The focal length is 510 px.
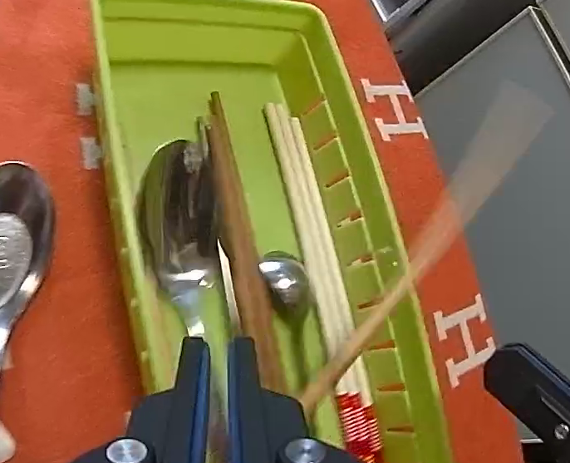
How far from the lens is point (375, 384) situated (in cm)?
23.5

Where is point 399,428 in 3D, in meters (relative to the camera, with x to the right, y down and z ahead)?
(0.055, 0.092, 0.224)

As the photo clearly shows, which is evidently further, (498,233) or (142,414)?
(498,233)

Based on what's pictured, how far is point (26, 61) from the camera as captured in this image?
0.685ft

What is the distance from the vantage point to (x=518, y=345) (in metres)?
0.18

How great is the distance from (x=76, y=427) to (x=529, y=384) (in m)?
0.17

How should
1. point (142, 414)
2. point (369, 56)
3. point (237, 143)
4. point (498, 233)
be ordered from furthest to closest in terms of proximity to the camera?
1. point (498, 233)
2. point (369, 56)
3. point (237, 143)
4. point (142, 414)

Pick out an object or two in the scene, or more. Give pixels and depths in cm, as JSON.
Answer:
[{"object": "small round-headed spoon", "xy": [284, 278], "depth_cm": 22.9}, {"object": "large steel spoon", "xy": [176, 211], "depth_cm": 19.8}, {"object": "lime green tray", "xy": [326, 66], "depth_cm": 24.7}, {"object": "blurred pale chopstick", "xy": [438, 240], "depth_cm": 30.1}]

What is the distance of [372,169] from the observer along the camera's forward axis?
0.751 feet

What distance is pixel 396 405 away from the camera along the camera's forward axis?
0.22 meters

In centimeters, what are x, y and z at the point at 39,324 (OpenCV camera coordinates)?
(-9.6, 3.8, 18.2)

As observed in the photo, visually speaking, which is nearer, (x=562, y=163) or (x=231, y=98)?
(x=231, y=98)

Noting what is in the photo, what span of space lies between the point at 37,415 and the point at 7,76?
0.15 meters

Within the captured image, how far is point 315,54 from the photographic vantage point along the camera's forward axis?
0.828ft

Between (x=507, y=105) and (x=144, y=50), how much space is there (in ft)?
1.72

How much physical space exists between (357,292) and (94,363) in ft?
0.41

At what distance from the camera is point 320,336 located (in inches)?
9.40

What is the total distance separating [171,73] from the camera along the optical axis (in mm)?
244
